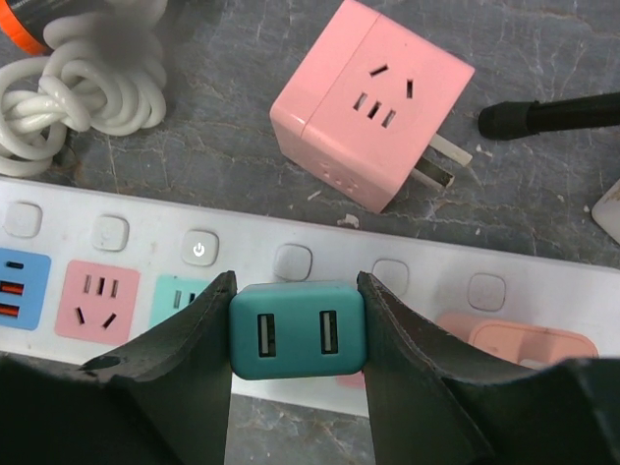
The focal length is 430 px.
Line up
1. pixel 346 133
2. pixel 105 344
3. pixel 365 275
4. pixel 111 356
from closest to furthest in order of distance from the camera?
1. pixel 111 356
2. pixel 365 275
3. pixel 346 133
4. pixel 105 344

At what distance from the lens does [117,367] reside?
0.070 metres

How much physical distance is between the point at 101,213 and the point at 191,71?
0.092 metres

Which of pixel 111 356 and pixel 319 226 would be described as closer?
pixel 111 356

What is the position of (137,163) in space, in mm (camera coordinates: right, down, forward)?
(-92, -36, 223)

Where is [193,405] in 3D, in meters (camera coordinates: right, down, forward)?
(-0.023, 0.034, 0.082)

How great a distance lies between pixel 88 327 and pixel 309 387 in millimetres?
100

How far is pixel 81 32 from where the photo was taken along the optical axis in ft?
0.607

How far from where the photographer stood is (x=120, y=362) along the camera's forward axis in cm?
7.4

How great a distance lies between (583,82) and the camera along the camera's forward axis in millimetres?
220

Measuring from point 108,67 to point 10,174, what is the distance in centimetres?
6.8

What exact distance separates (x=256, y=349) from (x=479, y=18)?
210mm

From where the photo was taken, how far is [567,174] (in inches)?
8.47

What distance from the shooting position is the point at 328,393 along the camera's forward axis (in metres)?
0.178

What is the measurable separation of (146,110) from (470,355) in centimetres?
18.6

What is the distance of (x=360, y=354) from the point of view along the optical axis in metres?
0.118

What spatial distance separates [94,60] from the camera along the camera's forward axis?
0.187 metres

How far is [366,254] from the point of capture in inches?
7.25

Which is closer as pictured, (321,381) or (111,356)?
(111,356)

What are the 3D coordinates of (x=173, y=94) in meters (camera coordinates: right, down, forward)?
(-0.073, -0.074, 0.227)

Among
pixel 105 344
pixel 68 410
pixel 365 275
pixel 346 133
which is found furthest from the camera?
pixel 105 344

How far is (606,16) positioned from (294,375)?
0.246m

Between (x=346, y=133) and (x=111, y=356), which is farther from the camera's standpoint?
(x=346, y=133)
